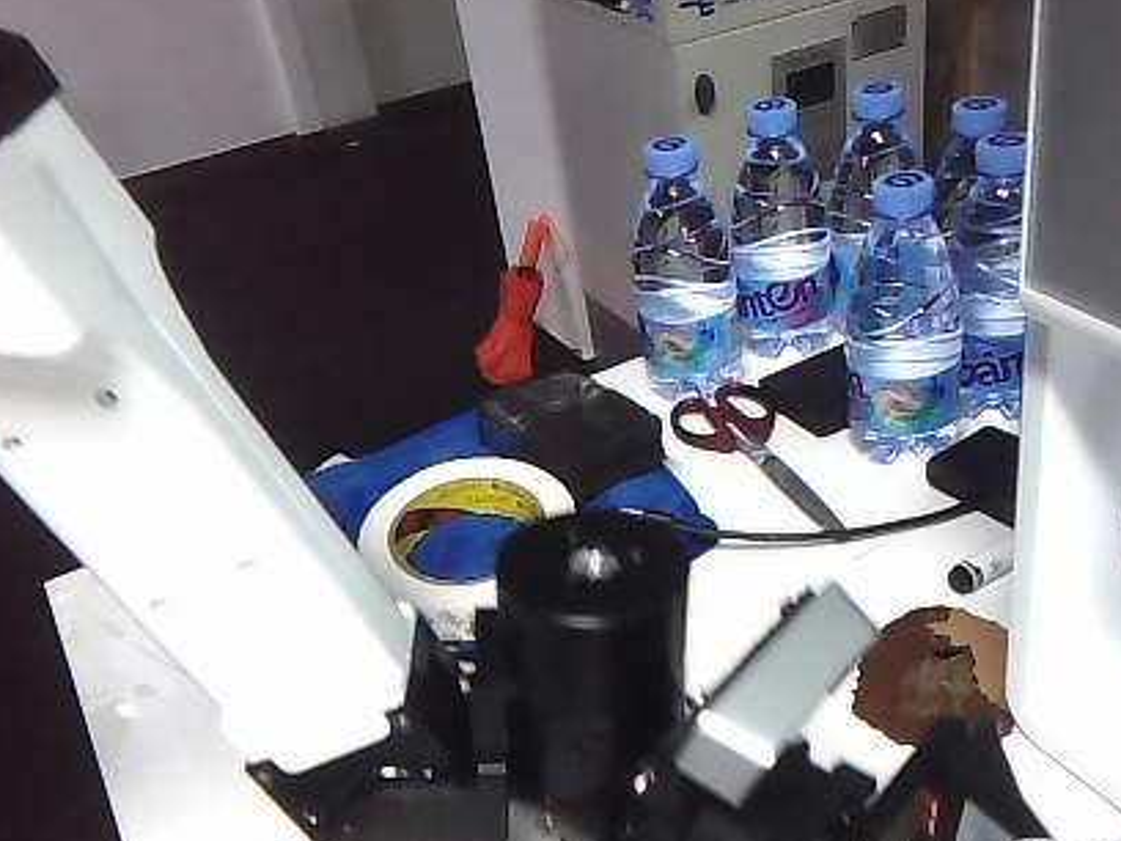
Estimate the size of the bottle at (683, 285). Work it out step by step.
True span ≈ 16.0 cm
Opposite edges: (668, 136), (694, 390)
Apparent span = √((694 - 668)² + (390 - 136)²) = 255 px
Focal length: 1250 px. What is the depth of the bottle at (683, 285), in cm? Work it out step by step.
Depth = focal length × true span / apparent span = 1250 × 16.0 / 255 = 78.4 cm
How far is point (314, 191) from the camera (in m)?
3.548
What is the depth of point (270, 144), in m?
3.841
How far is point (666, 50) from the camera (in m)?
1.813
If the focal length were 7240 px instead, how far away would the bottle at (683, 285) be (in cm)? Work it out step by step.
Depth = focal length × true span / apparent span = 7240 × 16.0 / 255 = 454.3 cm
